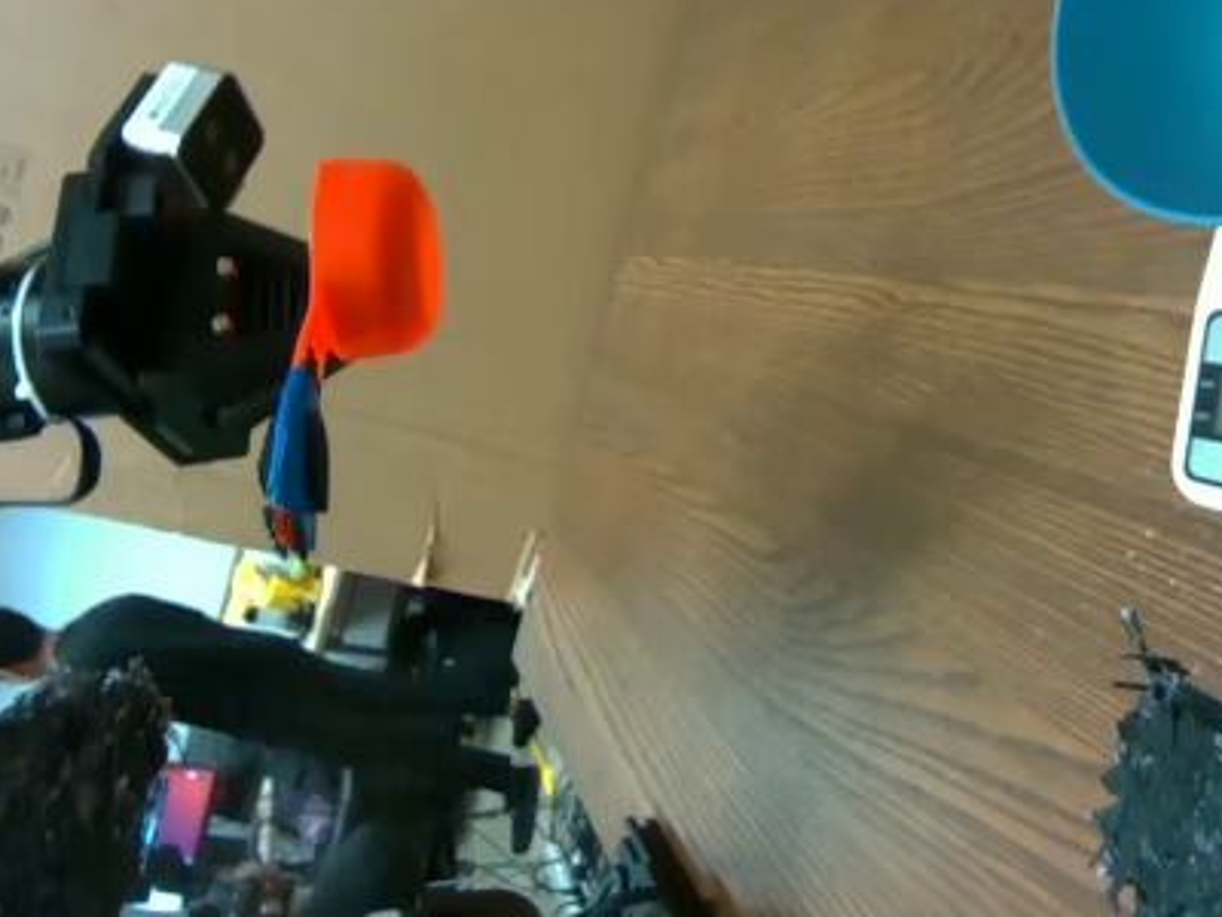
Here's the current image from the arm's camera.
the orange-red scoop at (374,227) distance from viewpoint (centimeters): 29.0
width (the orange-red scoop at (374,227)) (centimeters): 3.9
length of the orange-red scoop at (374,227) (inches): 2.3
